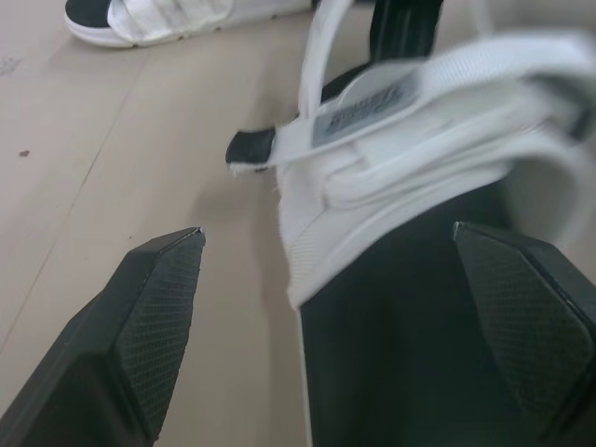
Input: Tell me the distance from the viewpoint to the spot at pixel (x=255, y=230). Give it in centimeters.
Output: Close to 17.1 cm.
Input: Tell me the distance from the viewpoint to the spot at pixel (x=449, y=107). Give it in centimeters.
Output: Close to 10.0 cm.
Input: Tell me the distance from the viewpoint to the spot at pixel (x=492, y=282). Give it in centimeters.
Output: Close to 8.3 cm.
